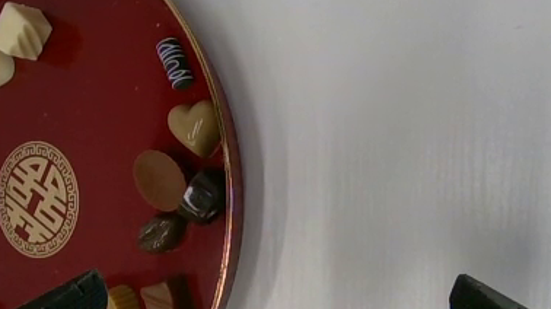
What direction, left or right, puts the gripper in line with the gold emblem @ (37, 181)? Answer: left
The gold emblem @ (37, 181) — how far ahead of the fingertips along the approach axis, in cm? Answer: 15.2
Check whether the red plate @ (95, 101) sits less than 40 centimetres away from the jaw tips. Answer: Yep.
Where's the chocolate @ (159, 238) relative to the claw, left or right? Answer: left
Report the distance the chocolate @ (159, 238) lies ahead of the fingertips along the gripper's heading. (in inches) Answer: 3.7
